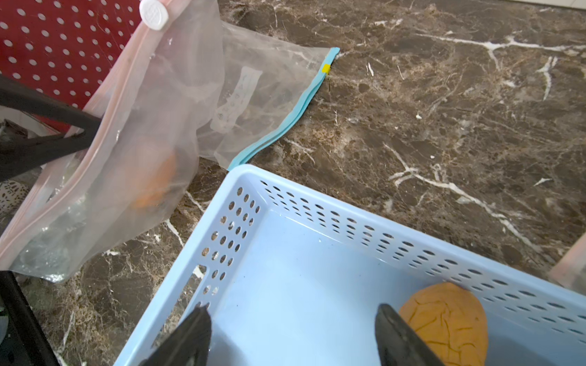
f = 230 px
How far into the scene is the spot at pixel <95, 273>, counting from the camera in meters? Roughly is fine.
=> 0.30
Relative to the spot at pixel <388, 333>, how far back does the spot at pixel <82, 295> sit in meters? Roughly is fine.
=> 0.21
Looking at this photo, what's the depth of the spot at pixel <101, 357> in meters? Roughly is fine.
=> 0.26
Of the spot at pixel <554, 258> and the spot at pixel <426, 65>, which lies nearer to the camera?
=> spot at pixel <554, 258>
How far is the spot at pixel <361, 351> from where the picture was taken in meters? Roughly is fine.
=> 0.21
